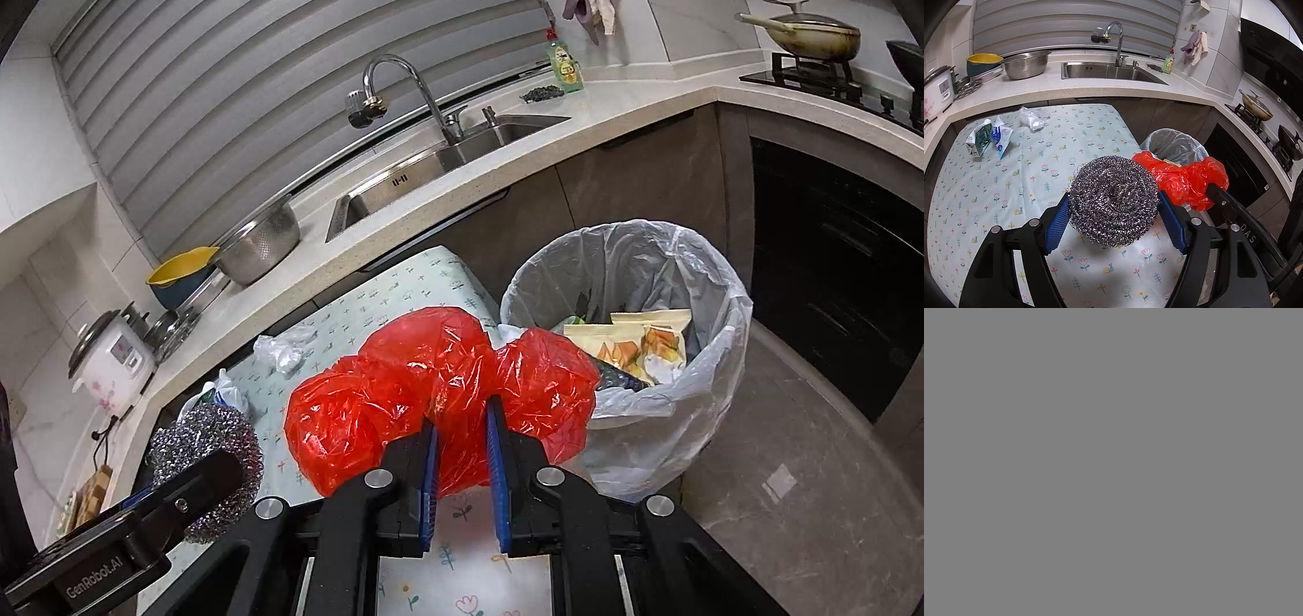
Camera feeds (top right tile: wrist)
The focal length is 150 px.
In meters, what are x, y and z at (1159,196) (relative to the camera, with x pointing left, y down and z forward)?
(-0.035, 0.033, 0.106)

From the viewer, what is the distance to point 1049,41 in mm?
712

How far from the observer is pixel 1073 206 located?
98 millimetres

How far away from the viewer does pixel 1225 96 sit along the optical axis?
96.7 cm

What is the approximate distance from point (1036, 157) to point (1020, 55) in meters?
0.674

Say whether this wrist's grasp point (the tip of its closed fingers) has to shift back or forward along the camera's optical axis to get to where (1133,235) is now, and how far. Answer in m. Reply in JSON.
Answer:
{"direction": "back", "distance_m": 0.041}

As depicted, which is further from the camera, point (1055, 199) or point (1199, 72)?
point (1199, 72)

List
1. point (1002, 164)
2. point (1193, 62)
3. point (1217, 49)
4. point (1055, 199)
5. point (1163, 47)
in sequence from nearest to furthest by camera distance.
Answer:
1. point (1055, 199)
2. point (1002, 164)
3. point (1217, 49)
4. point (1193, 62)
5. point (1163, 47)

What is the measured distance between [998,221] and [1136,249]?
0.266m

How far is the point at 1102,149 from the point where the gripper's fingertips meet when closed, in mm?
244

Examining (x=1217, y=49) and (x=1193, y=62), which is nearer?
(x=1217, y=49)

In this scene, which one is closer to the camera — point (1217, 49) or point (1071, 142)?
point (1071, 142)

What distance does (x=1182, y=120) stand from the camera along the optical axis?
829 mm

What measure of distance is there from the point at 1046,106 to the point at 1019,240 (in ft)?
1.807

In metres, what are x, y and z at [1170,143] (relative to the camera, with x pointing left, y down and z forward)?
(-0.213, -0.038, 0.516)

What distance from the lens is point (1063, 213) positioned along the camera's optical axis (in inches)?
3.48

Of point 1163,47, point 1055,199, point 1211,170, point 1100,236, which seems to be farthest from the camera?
point 1163,47

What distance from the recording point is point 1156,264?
0.626 feet

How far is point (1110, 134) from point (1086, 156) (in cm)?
10.8

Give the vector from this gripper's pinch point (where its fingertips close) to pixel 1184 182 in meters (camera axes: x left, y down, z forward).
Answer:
(-0.080, -0.002, 0.019)

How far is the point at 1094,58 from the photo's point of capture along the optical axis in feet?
2.904

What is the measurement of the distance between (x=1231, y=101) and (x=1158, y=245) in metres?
1.522

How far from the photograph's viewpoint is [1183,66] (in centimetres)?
97.0

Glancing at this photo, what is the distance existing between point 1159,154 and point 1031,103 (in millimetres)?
543

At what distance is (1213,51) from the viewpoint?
2.164ft

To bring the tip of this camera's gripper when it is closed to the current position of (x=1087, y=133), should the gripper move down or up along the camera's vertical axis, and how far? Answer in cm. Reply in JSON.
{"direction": "up", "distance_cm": 9.1}

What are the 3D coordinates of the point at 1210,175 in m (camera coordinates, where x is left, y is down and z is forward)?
(-0.114, 0.025, 0.143)
